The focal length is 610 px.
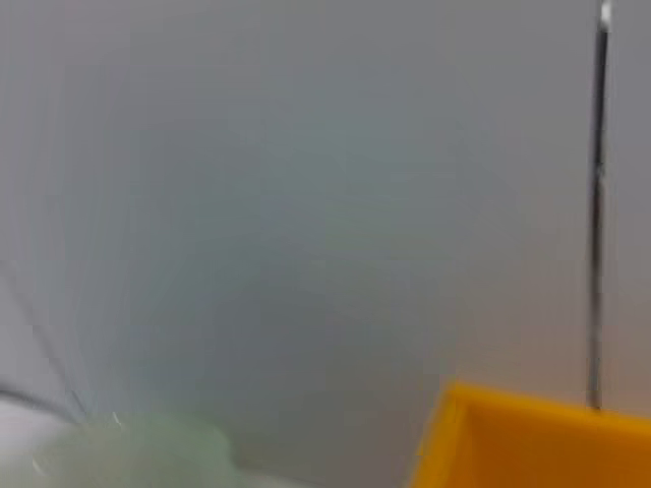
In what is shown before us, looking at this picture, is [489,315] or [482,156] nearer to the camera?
[482,156]

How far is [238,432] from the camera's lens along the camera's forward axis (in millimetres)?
445

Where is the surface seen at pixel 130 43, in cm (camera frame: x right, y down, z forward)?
(-9.4, -9.5, 29.1)

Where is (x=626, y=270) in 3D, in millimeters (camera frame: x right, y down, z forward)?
(123, 11, 261)

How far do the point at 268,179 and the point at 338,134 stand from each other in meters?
0.049

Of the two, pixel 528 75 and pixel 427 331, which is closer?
pixel 528 75

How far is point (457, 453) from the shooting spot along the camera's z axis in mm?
313

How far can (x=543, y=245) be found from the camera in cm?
26.7

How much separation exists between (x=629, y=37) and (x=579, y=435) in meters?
0.187

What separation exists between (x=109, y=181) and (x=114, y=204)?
0.017 meters

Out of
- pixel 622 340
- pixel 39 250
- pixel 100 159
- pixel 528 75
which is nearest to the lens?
pixel 528 75

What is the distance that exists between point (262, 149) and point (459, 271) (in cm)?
11.0

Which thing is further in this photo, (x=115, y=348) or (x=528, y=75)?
(x=115, y=348)

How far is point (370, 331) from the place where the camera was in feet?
1.107

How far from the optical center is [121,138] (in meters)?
0.333

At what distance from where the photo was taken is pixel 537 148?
243 mm

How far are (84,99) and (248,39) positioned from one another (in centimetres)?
11.5

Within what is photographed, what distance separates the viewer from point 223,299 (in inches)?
14.71

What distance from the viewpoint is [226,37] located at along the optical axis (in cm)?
26.6

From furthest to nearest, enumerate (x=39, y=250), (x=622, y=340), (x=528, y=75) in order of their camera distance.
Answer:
1. (x=39, y=250)
2. (x=622, y=340)
3. (x=528, y=75)

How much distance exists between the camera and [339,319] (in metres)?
0.341

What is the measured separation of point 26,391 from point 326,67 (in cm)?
48.8

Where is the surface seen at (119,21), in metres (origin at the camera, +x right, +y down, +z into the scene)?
(-0.098, -0.103, 0.286)
